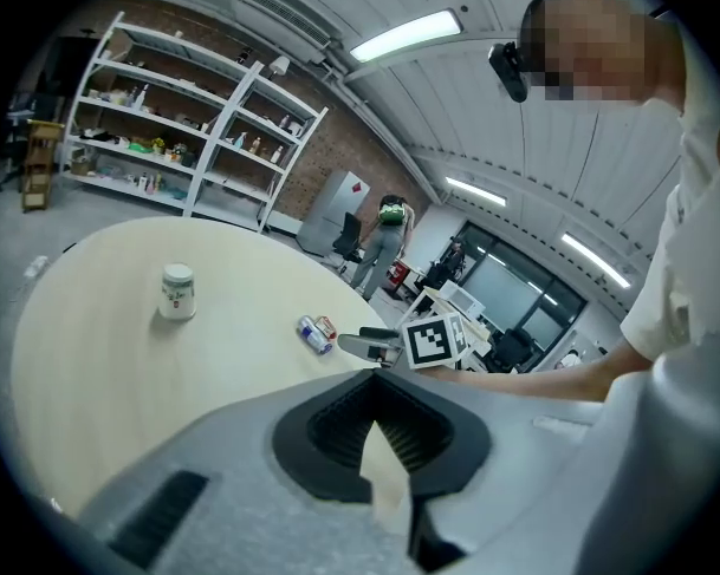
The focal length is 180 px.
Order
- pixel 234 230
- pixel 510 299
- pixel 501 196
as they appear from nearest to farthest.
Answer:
pixel 234 230 < pixel 501 196 < pixel 510 299

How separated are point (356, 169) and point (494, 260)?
3.767m

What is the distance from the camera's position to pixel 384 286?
3973mm

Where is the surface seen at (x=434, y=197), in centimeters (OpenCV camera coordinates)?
(191.4, -233.4, 411.0)

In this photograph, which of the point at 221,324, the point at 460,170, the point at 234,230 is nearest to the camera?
the point at 221,324

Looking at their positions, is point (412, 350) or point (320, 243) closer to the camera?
point (412, 350)

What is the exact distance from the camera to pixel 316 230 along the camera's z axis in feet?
9.128

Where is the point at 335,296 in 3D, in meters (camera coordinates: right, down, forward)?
(-0.095, 0.036, 0.681)

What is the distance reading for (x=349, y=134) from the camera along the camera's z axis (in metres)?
2.494

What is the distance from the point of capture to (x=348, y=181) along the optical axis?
249.2 cm

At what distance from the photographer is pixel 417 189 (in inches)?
161.21

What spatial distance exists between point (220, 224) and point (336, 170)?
105.51 inches

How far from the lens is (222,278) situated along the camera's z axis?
40.8 centimetres

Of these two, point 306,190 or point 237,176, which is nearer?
point 237,176

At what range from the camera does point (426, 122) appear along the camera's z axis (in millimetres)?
2054

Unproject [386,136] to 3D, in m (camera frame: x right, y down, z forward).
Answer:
(0.424, -2.631, 2.518)

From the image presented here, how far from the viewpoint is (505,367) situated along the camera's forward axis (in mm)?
2199

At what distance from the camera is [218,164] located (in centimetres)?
182.2

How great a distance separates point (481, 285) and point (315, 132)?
4669 millimetres

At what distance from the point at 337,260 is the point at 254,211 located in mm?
1744

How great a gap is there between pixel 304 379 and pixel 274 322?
6.10 inches

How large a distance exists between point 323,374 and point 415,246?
4.997 meters

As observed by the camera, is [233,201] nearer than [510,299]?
Yes
